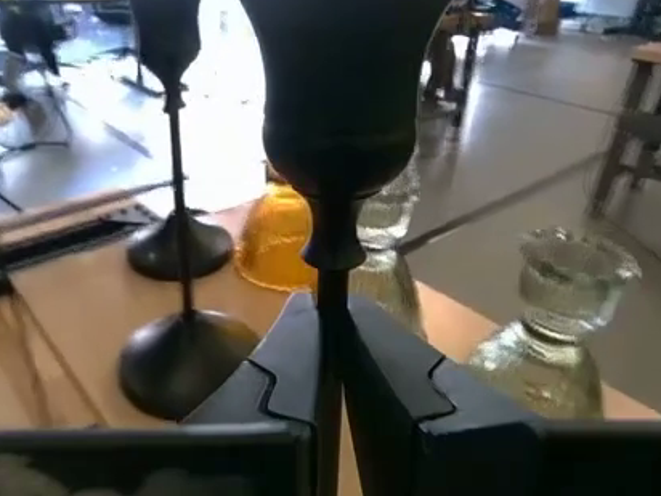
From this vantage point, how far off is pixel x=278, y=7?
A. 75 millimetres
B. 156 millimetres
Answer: A. 75 millimetres
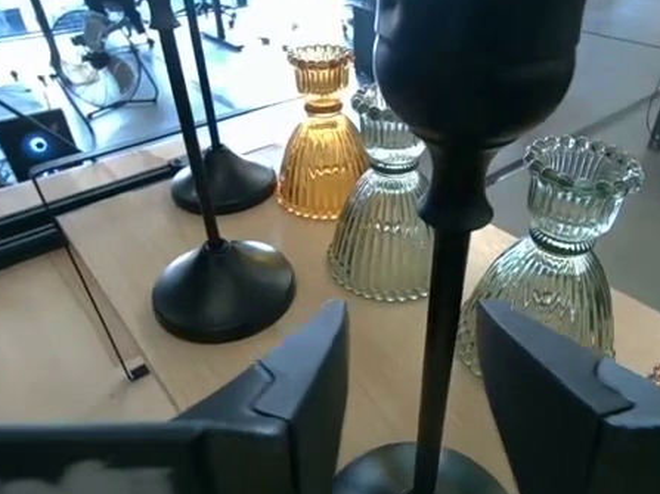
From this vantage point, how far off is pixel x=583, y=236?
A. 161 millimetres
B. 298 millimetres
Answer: A. 161 millimetres
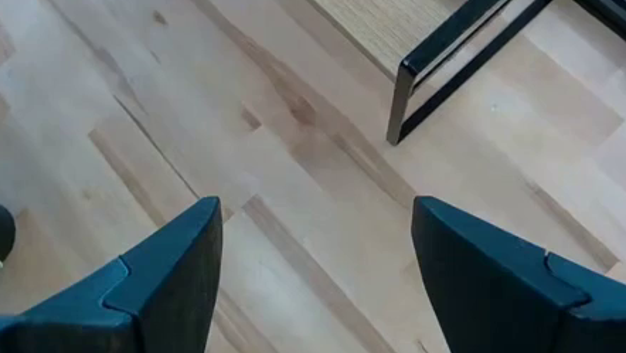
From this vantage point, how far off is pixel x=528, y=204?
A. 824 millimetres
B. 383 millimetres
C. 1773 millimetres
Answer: B. 383 millimetres
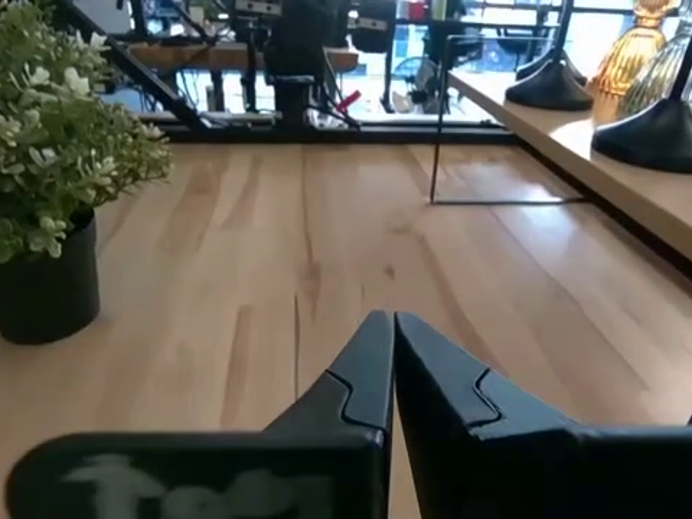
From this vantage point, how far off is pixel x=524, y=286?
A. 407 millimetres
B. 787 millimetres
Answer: A. 407 millimetres
